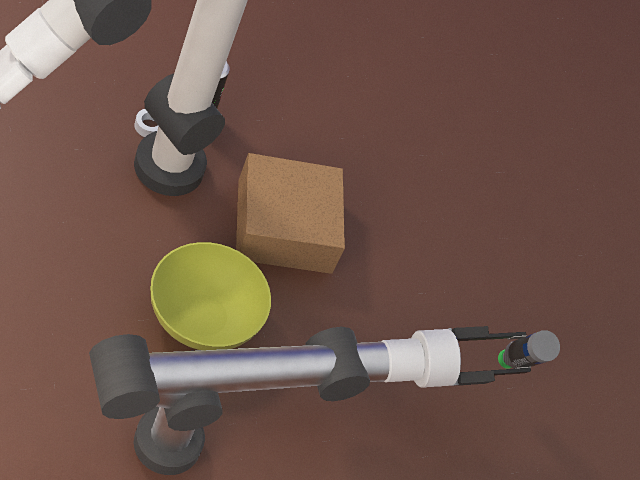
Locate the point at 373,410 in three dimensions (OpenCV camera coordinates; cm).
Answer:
(8.3, 26.3, 194.2)

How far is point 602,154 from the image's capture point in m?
2.40

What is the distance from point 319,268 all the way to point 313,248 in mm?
58

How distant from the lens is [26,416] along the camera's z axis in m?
1.78

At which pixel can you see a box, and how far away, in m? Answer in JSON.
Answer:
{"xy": [290, 213], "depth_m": 2.018}

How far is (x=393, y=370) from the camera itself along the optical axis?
5.947 feet

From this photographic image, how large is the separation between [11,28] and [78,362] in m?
0.66

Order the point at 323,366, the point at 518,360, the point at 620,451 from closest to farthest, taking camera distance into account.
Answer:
the point at 323,366 < the point at 518,360 < the point at 620,451

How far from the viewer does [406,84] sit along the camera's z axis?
93.15 inches

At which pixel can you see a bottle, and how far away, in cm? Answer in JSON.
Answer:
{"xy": [530, 350], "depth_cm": 184.2}

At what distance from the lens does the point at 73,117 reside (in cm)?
210.8

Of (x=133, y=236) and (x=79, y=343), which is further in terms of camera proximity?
(x=133, y=236)

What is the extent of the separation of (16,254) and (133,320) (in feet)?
0.68

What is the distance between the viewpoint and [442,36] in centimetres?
246.9

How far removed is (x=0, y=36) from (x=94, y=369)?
2.683 feet

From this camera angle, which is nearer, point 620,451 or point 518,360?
point 518,360

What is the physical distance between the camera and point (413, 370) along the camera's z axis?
182.3 centimetres

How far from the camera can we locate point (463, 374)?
1852mm

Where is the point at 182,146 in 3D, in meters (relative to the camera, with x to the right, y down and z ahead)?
(-0.214, -0.146, 1.959)
